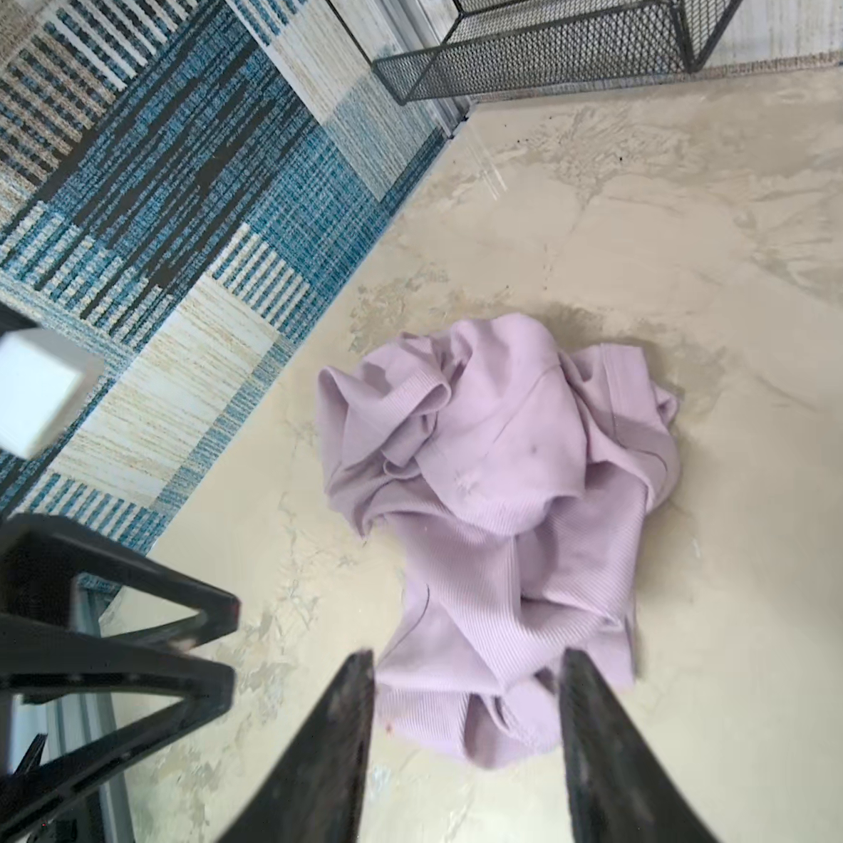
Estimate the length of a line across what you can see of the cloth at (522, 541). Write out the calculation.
Actual span ≈ 20.3 cm
Edge pixels: (473, 320), (554, 685)
Span in the image = √((554 - 473)² + (685 - 320)²) = 374 px
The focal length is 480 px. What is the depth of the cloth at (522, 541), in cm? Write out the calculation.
Distance from the camera = focal length · actual span / span in the image = 480 · 20.3 / 374 = 26.1 cm
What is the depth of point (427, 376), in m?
0.297
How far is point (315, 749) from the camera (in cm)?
6.9
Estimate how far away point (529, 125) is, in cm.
51.6
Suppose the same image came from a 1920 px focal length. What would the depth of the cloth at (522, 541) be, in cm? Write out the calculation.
Distance from the camera = focal length · actual span / span in the image = 1920 · 20.3 / 374 = 104.2 cm
